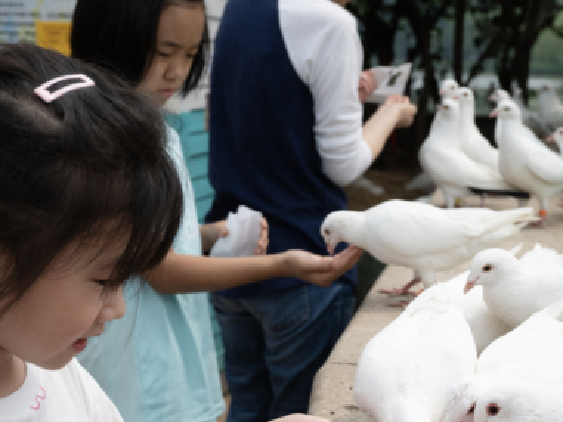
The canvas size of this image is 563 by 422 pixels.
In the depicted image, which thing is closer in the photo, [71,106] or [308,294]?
[71,106]

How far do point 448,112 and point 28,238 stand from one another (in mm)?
3874

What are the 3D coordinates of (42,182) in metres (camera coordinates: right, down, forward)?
(-0.31, -0.04, 1.01)

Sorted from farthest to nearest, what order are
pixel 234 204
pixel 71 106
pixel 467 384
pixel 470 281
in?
pixel 234 204 > pixel 470 281 > pixel 467 384 > pixel 71 106

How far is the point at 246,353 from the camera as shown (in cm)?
256

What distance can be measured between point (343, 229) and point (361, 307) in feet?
1.49

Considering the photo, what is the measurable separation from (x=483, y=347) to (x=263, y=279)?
2.11ft

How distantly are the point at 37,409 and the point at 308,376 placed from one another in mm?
1326

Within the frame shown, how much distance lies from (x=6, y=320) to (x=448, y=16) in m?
11.7

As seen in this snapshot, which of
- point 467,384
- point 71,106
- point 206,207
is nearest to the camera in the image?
point 71,106

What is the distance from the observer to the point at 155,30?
2.08 meters

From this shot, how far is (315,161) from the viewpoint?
2.43 meters

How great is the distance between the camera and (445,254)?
2.67 meters

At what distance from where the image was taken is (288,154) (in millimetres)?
2361

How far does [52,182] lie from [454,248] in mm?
1891

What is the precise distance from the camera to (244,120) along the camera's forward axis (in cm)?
235

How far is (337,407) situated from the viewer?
1.87 meters

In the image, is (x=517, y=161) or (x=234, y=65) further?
(x=517, y=161)

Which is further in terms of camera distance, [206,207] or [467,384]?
[206,207]

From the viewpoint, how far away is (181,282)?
1.99 metres

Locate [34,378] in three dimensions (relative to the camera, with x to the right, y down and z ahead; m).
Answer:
(-0.39, 0.26, 1.23)

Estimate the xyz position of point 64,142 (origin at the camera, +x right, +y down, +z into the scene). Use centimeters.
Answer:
(-28, -9, 102)

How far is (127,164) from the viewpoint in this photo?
3.52 ft
